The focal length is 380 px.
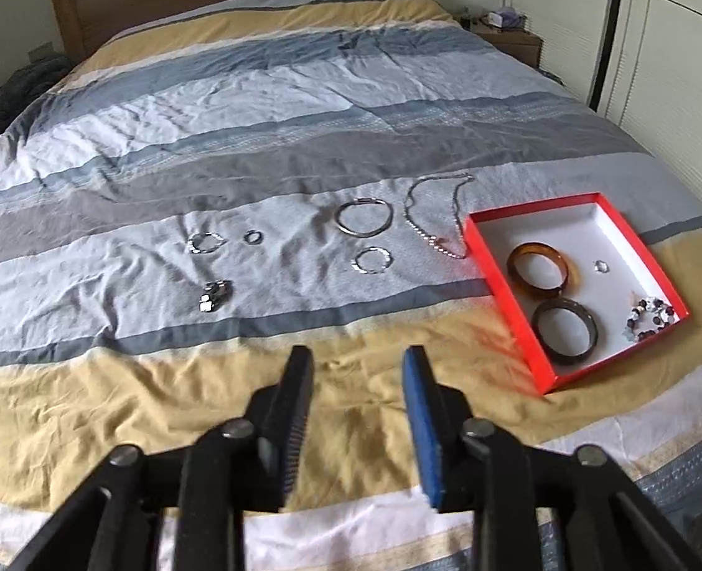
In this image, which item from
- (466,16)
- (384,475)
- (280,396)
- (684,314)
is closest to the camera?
(280,396)

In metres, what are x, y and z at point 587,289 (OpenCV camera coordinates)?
(0.263, 0.009, 0.367)

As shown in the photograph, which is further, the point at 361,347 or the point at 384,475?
the point at 361,347

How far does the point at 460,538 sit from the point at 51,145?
1084 millimetres

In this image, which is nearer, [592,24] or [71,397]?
[71,397]

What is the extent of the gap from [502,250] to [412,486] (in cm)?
26.9

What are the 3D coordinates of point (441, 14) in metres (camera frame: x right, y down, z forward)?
(0.352, -1.049, 1.189)

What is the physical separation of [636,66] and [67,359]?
1.775 meters

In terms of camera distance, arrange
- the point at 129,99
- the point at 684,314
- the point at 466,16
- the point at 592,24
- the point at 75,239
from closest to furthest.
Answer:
the point at 684,314
the point at 75,239
the point at 129,99
the point at 592,24
the point at 466,16

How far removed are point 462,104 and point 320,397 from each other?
2.008 ft

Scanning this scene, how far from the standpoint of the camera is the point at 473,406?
0.989ft

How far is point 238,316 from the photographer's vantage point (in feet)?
1.204

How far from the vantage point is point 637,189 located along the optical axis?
46.8 cm

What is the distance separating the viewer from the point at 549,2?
1.252 m

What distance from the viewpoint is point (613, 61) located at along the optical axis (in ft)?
3.522

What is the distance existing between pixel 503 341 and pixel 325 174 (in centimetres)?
32.2

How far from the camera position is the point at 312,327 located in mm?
360

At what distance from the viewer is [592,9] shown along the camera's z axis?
1.030m

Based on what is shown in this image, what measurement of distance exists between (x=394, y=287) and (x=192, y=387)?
0.714 ft

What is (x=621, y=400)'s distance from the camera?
28.0cm

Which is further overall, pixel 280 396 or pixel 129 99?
pixel 129 99

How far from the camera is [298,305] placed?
37.7 centimetres

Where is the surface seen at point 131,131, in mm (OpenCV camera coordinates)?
(-474, -318, 671)
